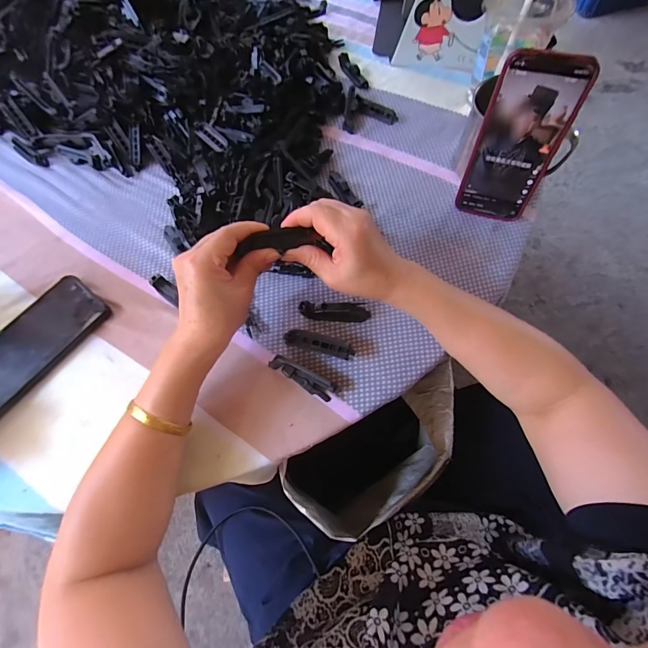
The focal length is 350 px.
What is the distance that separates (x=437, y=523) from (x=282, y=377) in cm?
26.9

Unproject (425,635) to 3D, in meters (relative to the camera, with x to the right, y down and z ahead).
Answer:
(0.076, 0.231, 0.260)

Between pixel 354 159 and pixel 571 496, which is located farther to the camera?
pixel 354 159

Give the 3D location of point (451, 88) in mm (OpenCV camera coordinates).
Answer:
(178, -330, 492)

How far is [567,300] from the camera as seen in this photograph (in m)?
1.077

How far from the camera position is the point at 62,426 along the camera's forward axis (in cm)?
34.5

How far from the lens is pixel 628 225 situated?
1073 mm

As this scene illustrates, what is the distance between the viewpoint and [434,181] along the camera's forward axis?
439 mm

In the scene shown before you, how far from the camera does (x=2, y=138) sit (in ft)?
1.640

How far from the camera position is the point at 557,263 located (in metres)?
1.103

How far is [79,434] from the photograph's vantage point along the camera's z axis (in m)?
0.345

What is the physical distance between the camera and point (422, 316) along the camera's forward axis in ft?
1.084

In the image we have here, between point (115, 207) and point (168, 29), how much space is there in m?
0.269

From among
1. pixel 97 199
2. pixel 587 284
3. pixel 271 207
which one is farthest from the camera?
pixel 587 284

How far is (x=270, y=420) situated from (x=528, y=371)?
244 mm

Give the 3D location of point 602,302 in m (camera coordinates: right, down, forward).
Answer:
(0.836, -0.065, 1.054)

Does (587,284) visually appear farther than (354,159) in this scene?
Yes

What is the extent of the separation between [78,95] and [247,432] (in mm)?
510

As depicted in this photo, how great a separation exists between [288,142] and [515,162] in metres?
0.255

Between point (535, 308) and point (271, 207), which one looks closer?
point (271, 207)

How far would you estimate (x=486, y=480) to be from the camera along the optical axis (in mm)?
526

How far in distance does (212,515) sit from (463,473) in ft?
1.310

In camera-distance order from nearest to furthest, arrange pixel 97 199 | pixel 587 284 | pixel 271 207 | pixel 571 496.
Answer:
pixel 571 496, pixel 271 207, pixel 97 199, pixel 587 284
